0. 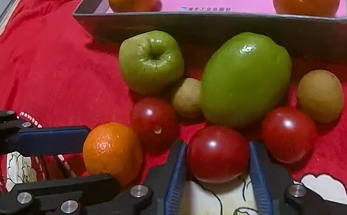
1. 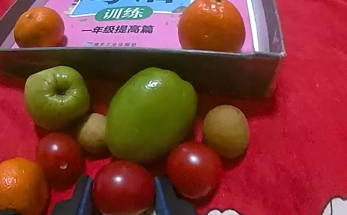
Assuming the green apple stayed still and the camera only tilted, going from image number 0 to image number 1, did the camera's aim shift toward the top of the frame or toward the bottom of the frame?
toward the top of the frame
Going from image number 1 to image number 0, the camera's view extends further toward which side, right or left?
left
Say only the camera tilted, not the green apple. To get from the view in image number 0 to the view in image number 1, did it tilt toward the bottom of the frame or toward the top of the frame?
toward the top of the frame
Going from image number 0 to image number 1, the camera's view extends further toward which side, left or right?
right
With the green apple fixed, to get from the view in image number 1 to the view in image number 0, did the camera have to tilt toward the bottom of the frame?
yes
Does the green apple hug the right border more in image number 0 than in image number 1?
yes
